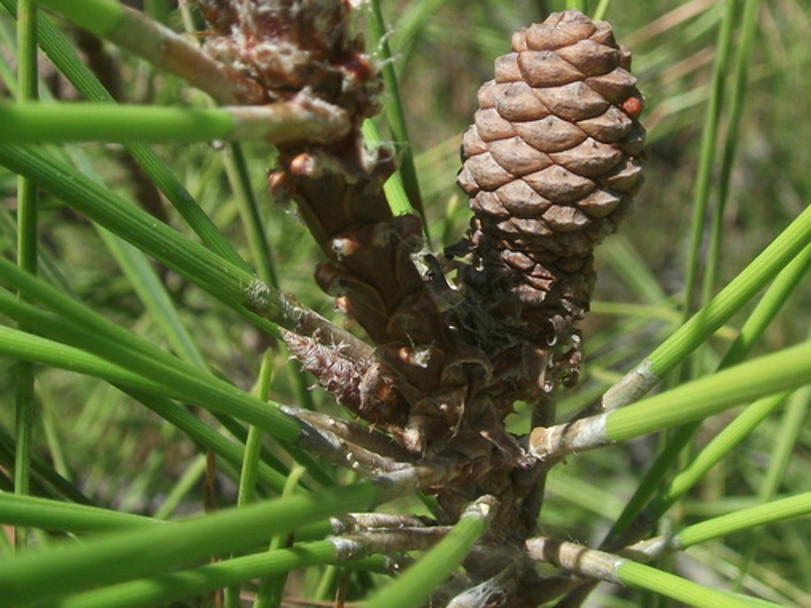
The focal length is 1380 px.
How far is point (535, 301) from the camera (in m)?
0.12
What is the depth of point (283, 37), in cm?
9.4
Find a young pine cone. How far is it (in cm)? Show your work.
Position in the image: (544, 196)
Opposite edges: (506, 410), (576, 10)
Size in pixels = sqrt((576 - 506)^2 + (410 - 10)^2) = 406 px
True size: about 3.5 cm
Distance from the camera = focal length * true size / size in pixels = 1380 * 3.5 / 406 = 11.9 cm
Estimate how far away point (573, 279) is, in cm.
12.5
